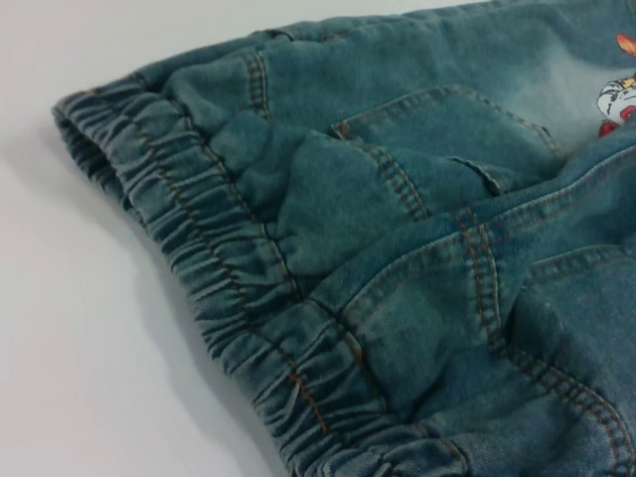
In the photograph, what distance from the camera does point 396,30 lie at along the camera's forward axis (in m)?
0.36

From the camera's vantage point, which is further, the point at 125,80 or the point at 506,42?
the point at 506,42

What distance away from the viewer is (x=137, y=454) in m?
0.19

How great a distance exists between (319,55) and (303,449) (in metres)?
0.20

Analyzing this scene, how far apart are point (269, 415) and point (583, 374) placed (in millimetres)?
115

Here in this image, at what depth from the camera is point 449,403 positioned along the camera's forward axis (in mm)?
215

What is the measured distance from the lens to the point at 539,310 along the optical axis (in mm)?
241

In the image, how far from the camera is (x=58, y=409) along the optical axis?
7.70 inches

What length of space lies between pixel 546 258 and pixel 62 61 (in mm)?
250

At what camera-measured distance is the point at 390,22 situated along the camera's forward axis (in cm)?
36.8

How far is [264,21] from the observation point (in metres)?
0.37

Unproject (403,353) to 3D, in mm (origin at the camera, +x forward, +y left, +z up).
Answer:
(216, -33, -40)

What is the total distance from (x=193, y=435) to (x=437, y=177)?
0.14 metres

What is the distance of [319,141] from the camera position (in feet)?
0.83

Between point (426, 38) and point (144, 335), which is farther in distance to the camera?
point (426, 38)

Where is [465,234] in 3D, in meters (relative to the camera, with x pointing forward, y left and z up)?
(0.243, -0.062, 0.003)

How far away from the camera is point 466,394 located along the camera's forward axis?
0.712 feet

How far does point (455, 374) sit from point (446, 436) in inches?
0.95

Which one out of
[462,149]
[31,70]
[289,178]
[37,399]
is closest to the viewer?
[37,399]

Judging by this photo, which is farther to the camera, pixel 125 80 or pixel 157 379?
pixel 125 80

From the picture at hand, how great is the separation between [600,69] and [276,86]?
0.917ft

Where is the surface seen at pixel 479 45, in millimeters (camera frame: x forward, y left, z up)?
(413, -113, 133)

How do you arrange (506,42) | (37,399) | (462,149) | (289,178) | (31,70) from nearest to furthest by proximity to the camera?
(37,399), (289,178), (31,70), (462,149), (506,42)
